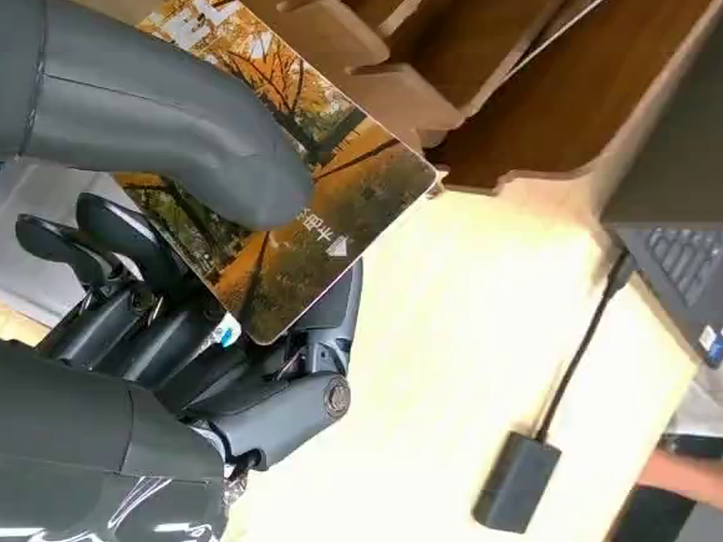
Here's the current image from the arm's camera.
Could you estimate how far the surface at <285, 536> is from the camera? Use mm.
330 mm.
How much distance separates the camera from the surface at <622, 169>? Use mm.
387 mm.
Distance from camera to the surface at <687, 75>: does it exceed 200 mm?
Yes.
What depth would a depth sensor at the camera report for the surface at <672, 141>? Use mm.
364 mm.
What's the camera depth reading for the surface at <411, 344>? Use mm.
355 mm.
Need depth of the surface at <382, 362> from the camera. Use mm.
344 mm.
